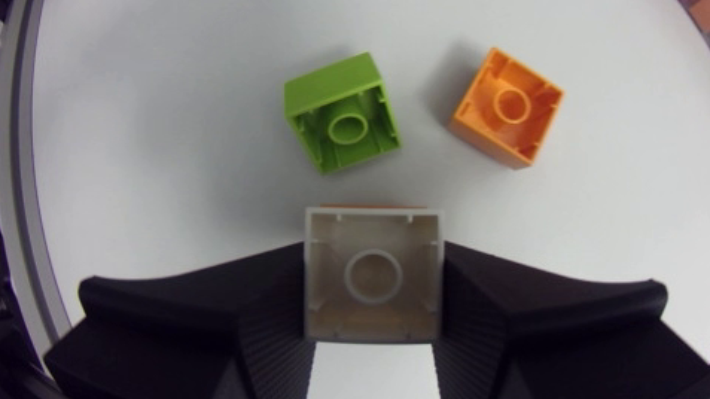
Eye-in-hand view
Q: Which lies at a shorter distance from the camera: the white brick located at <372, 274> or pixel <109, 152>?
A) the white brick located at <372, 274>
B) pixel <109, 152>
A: A) the white brick located at <372, 274>
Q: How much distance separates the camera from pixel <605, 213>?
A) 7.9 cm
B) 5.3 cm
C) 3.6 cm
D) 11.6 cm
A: D) 11.6 cm
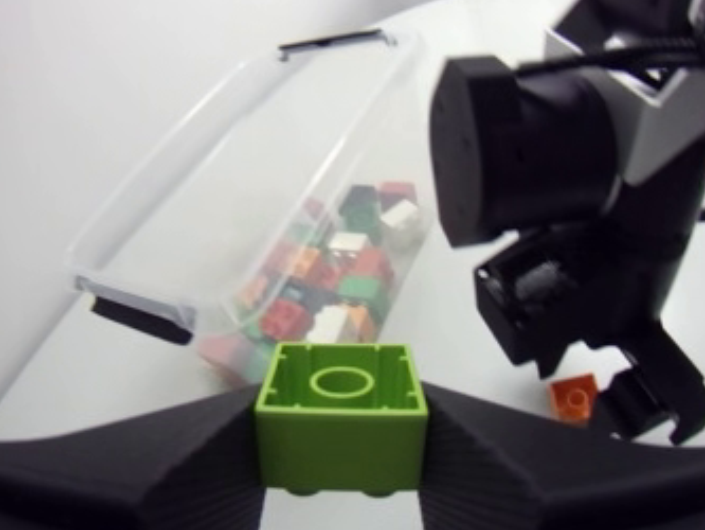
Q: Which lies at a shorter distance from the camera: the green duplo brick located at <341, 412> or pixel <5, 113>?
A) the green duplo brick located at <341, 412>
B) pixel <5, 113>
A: A) the green duplo brick located at <341, 412>
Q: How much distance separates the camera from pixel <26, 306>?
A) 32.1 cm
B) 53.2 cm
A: B) 53.2 cm
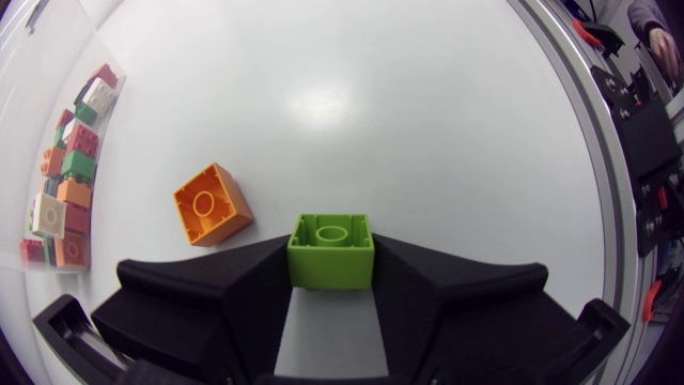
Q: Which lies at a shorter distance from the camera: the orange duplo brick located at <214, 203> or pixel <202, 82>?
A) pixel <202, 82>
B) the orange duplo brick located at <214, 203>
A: B) the orange duplo brick located at <214, 203>
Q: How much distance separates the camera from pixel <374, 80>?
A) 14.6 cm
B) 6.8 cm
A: A) 14.6 cm
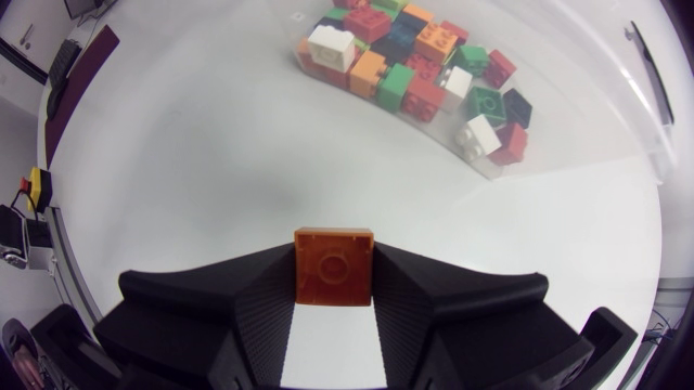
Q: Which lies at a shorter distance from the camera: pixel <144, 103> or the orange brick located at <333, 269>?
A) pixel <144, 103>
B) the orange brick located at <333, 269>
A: B) the orange brick located at <333, 269>
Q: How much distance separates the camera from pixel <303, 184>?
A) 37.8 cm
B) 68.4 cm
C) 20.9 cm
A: C) 20.9 cm
